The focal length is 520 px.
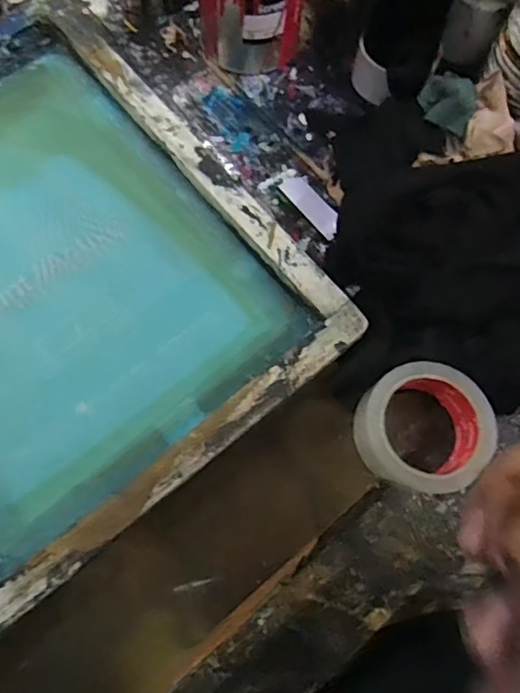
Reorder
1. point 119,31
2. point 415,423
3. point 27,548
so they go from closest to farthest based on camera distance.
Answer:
point 27,548 → point 415,423 → point 119,31

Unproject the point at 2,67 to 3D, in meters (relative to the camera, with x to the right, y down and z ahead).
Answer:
(-0.284, -0.307, 0.543)

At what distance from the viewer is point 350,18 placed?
0.517 metres

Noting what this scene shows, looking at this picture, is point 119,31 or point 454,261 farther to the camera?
point 119,31

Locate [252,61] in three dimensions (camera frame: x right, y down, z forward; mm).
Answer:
(-9, -311, 544)

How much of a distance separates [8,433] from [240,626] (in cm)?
25.0

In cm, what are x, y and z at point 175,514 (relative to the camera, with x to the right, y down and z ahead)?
(-10.8, 21.1, 67.6)

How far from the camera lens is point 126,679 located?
0.603 meters

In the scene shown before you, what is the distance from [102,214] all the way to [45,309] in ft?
0.366

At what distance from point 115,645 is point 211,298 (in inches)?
16.75

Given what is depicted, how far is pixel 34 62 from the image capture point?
0.556 meters

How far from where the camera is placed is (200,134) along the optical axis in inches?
21.40

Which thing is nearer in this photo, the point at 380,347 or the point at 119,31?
the point at 380,347

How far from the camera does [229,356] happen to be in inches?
18.96

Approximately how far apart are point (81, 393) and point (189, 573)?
32.2 centimetres

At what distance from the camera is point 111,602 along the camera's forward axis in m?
0.630

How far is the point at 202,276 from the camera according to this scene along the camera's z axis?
1.651 feet

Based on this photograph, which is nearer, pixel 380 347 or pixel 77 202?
pixel 380 347

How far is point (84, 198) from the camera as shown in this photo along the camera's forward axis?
52.0 cm

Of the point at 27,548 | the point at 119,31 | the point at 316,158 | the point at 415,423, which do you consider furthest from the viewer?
the point at 119,31

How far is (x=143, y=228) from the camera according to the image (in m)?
0.516

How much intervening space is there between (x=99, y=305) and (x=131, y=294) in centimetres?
3.2

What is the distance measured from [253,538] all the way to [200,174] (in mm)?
463
